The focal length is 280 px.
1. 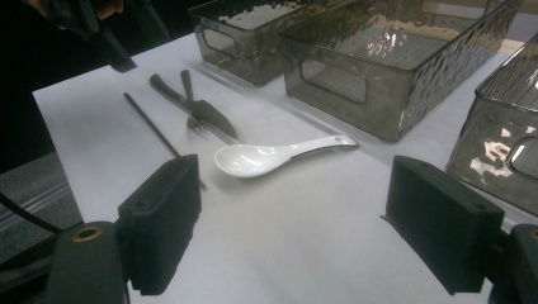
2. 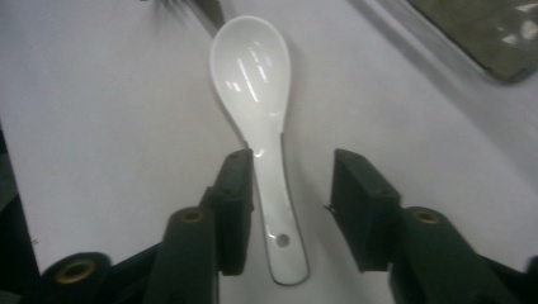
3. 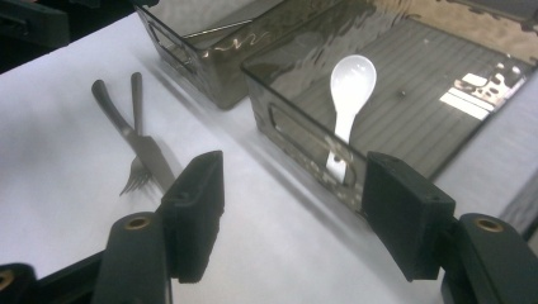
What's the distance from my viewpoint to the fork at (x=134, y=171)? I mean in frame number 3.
The camera is 25.9 cm from the fork at (x=134, y=171).
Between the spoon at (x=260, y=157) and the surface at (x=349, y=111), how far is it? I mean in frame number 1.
Roughly 10.1 cm in a straight line.
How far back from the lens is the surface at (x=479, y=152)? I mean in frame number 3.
Roughly 23.1 cm from the viewpoint.
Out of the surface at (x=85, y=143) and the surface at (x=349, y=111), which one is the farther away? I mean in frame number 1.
the surface at (x=85, y=143)
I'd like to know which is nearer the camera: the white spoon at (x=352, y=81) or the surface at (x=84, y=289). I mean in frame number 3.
The nearer one is the surface at (x=84, y=289).
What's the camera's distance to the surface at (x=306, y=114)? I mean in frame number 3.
Close to 17.7 cm.
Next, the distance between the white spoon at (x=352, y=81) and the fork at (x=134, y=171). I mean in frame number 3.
~22.4 cm
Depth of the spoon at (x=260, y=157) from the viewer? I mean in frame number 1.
26.8 cm.
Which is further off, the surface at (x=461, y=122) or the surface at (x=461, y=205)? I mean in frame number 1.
Looks like the surface at (x=461, y=122).
